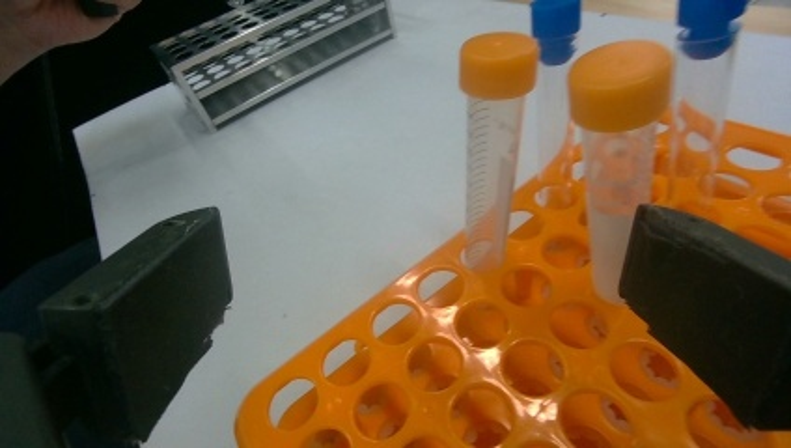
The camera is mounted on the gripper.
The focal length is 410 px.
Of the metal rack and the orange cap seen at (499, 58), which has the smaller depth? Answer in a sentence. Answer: That's the orange cap.
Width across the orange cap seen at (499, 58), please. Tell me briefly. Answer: 0.8 inches or so.
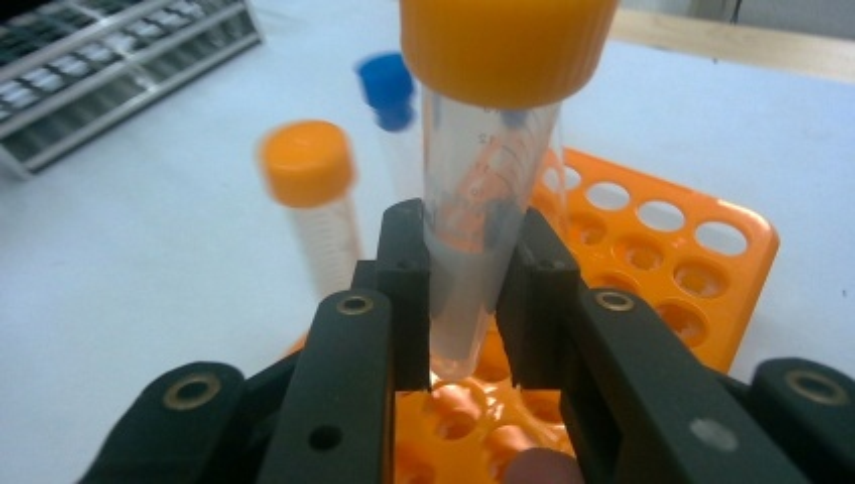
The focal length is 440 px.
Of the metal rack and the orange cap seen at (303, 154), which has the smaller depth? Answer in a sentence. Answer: That's the orange cap.
